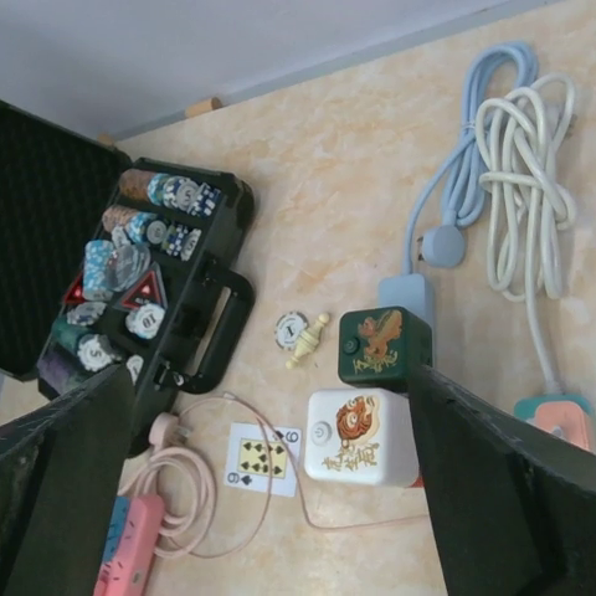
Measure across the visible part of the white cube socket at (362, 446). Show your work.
Actual size ≈ 5.5 cm
Edges: (361, 483), (364, 389)
Apparent size = √((364 − 361)² + (483 − 389)²) = 94 px
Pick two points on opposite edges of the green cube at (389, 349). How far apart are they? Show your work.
Actual size ≈ 7.3 cm
Edges: (339, 349), (432, 349)
Apparent size = 432 − 339 = 93 px
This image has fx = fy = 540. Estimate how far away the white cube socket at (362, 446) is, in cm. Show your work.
Distance from the camera = focal length × actual size / apparent size = 540 × 5.5 / 94 = 31.6 cm
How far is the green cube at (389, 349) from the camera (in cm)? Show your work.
Distance from the camera = focal length × actual size / apparent size = 540 × 7.3 / 93 = 42.4 cm
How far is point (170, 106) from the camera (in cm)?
79.8
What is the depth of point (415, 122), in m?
0.54
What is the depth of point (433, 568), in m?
0.41
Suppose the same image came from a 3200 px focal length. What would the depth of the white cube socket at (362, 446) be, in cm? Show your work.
Distance from the camera = focal length × actual size / apparent size = 3200 × 5.5 / 94 = 187.2 cm
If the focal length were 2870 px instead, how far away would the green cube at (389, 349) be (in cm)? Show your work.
Distance from the camera = focal length × actual size / apparent size = 2870 × 7.3 / 93 = 225.3 cm
